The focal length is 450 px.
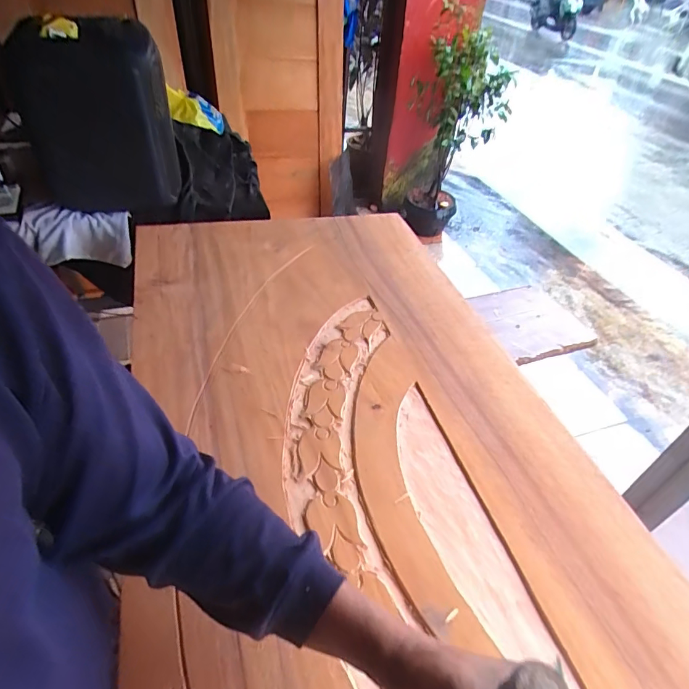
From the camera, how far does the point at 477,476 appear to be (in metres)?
0.581

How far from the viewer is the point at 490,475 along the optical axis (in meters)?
0.584

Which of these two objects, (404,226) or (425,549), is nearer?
(425,549)

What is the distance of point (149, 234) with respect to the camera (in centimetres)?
93.5

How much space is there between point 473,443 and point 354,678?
321mm

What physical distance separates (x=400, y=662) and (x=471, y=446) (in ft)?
1.158

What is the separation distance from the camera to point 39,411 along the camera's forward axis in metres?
0.237

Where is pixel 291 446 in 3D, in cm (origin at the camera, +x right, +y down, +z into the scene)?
(-6.9, 13.5, 59.5)

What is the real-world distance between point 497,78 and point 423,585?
8.426 feet

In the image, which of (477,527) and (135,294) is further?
(135,294)

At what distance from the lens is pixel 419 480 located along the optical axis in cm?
57.1

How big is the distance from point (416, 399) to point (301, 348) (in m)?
0.198

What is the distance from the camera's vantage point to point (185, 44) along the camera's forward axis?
1756 millimetres

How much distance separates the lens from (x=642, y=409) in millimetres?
1983

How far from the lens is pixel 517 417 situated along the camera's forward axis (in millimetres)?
659

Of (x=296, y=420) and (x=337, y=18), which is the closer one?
(x=296, y=420)

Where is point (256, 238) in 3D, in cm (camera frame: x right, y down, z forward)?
(-18.3, -22.1, 95.5)

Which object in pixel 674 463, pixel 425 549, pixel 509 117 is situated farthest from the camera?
pixel 509 117

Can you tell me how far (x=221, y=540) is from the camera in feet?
1.147

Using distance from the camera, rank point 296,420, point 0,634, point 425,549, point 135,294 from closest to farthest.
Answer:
point 0,634 → point 425,549 → point 296,420 → point 135,294

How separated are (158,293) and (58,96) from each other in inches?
16.22

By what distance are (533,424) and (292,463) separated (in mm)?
354

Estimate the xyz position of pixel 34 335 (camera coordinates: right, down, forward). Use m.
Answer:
(-0.153, -0.004, 0.229)
